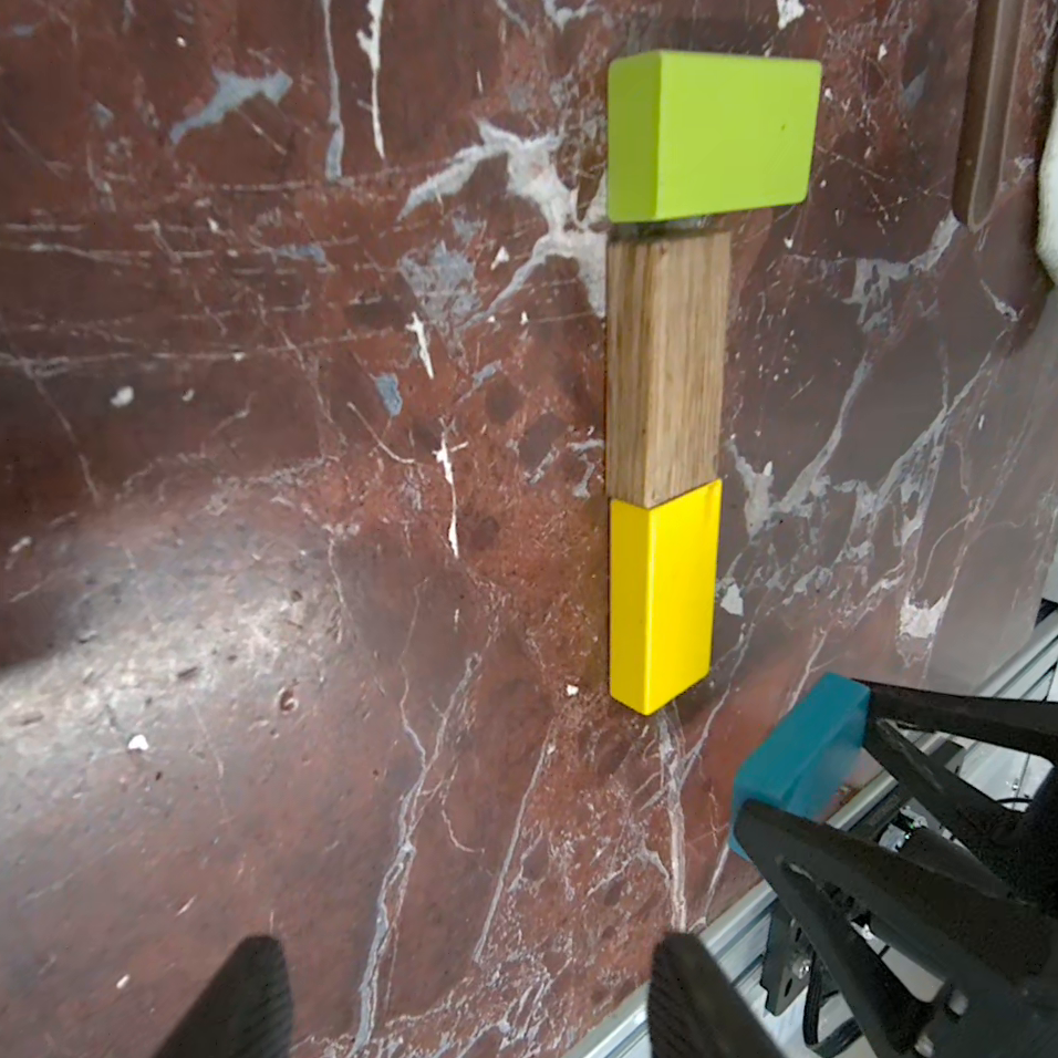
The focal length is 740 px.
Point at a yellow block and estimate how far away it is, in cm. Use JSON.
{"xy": [663, 543], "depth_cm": 19.6}
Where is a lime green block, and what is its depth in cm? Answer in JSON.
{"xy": [707, 115], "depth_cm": 16.3}
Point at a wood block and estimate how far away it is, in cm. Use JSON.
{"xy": [670, 276], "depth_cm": 17.0}
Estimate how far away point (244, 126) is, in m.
0.12
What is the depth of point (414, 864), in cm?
19.2
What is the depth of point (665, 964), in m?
0.09
